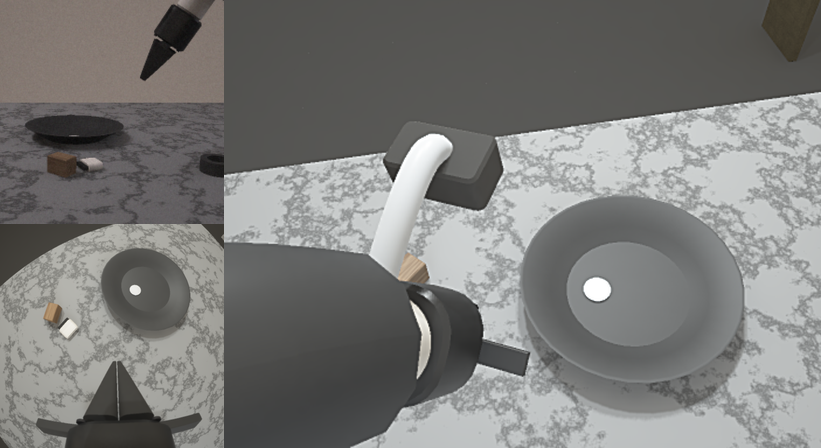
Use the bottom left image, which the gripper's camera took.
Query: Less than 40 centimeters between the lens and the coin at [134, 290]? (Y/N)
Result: Y.
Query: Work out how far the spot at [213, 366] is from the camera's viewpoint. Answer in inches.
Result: Around 9.8 inches.
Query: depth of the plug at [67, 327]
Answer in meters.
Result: Around 0.238 meters.
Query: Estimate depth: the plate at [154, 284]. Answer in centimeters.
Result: Around 26.0 centimeters.
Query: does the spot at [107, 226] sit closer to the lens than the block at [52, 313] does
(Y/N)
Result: N.
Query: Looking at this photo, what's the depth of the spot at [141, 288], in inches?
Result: Around 10.2 inches.
